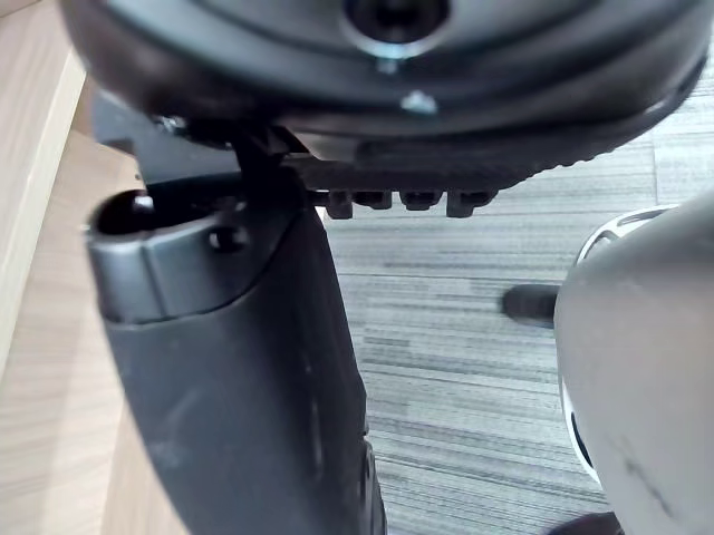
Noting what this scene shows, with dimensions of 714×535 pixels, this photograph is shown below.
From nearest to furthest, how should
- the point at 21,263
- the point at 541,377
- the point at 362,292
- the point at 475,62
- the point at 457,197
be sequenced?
the point at 475,62, the point at 457,197, the point at 21,263, the point at 541,377, the point at 362,292

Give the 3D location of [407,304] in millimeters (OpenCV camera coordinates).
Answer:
(84, 61, 646)

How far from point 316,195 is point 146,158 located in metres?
0.043

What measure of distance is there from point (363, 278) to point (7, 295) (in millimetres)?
506

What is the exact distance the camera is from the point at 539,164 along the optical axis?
0.064m

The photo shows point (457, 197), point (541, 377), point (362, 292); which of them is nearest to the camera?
point (457, 197)

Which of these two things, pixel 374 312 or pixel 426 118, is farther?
pixel 374 312

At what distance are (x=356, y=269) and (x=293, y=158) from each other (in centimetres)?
63.0

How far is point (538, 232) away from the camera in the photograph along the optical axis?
1.919 feet

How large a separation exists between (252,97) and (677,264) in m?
0.157

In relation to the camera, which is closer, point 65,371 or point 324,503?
point 324,503

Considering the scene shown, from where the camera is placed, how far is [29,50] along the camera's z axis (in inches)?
13.02

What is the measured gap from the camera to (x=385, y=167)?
0.226ft

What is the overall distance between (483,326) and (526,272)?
118 mm

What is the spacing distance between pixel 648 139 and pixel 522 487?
60.3 centimetres

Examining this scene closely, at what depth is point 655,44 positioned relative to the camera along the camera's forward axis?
4.3cm

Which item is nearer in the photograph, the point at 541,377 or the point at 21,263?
the point at 21,263

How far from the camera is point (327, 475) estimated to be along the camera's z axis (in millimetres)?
62

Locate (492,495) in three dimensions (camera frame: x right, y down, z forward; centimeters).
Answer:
(21.0, 36.4, 55.0)

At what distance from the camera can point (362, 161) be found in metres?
0.065

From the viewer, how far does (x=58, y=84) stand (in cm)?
30.1

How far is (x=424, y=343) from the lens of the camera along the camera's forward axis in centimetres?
62.3

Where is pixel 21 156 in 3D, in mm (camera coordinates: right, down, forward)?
(-316, -108, 303)
